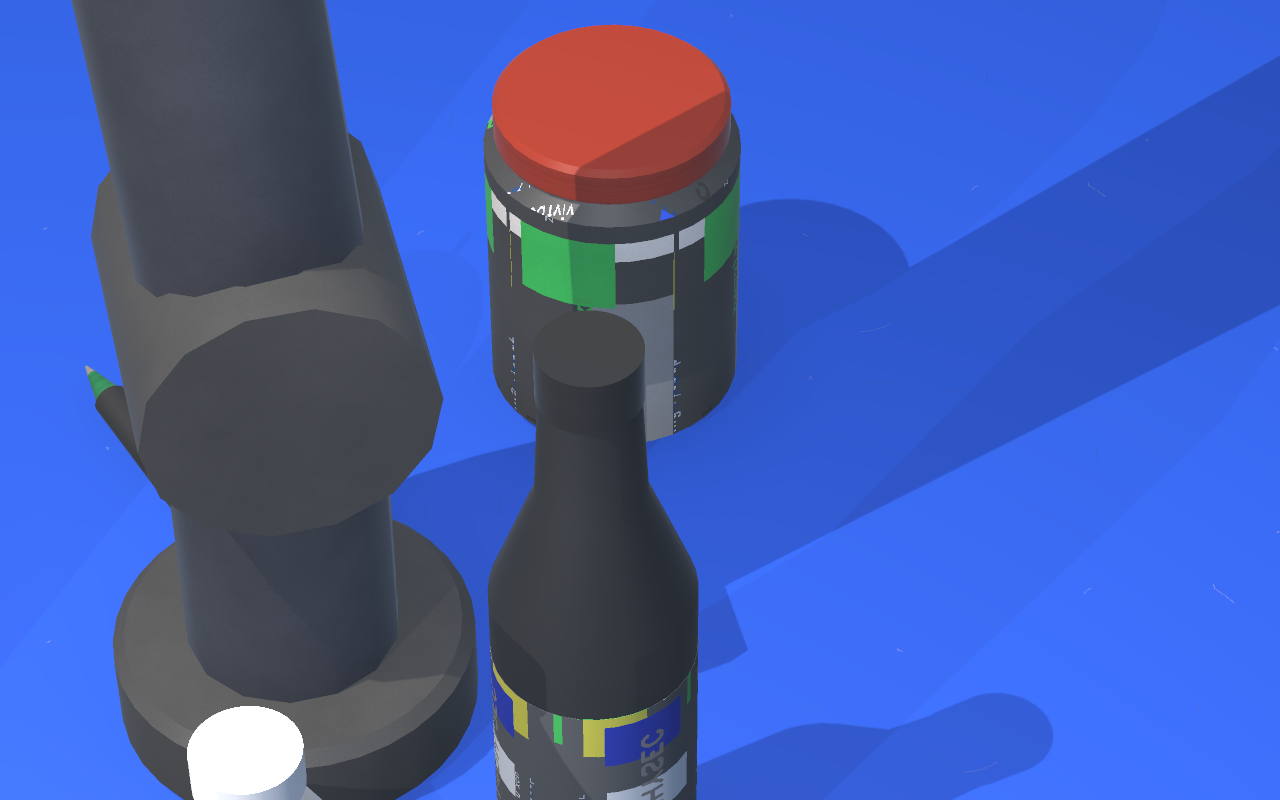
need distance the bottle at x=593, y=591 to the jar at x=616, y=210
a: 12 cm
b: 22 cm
b: 22 cm
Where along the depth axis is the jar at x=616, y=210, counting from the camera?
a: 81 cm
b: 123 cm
b: 123 cm
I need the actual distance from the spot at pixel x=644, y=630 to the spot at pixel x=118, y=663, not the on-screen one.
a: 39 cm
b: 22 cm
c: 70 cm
b: 22 cm
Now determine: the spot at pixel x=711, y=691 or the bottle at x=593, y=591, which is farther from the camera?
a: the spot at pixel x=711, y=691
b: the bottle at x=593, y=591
a: the spot at pixel x=711, y=691
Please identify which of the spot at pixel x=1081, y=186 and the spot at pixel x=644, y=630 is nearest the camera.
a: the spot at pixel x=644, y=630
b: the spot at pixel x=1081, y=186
a: the spot at pixel x=644, y=630
